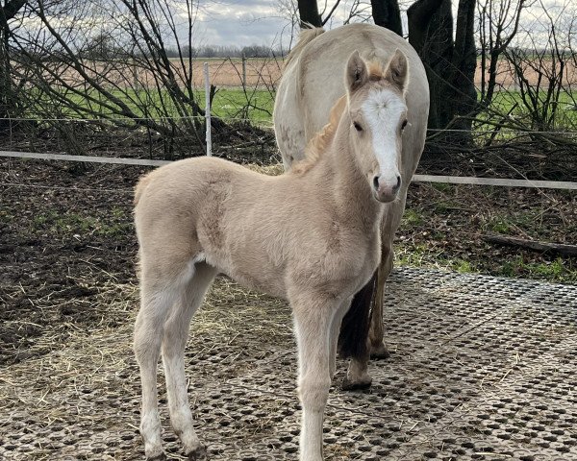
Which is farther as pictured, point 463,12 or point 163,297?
point 463,12

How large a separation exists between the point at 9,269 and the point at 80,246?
81cm

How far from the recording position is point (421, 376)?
13.3 ft

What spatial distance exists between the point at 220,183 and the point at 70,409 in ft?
4.69

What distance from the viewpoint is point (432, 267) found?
6.37 meters

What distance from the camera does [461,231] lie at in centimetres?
716

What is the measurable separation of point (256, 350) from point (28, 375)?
1347 mm

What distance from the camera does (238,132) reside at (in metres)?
11.1

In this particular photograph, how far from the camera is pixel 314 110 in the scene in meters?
4.28

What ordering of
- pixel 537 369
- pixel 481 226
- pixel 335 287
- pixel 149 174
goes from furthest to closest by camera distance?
pixel 481 226 → pixel 537 369 → pixel 149 174 → pixel 335 287

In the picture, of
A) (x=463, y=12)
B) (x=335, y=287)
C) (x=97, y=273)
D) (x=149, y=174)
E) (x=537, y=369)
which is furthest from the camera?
(x=463, y=12)

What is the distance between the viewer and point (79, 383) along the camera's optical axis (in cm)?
391

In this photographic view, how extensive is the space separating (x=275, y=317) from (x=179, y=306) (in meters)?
1.82

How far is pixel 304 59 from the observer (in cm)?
454

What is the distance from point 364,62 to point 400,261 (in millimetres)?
3822

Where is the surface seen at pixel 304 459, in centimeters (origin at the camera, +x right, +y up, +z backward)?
(6, -93, -284)

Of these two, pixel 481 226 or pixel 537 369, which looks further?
pixel 481 226

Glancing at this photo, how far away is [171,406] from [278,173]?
14.4ft

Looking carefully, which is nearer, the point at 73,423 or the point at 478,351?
the point at 73,423

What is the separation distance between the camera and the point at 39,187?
29.4 feet

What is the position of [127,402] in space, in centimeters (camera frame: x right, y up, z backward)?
(-84, -90, -365)

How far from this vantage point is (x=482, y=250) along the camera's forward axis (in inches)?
266

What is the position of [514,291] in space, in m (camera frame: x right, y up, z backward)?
(1.80, -0.49, -5.61)
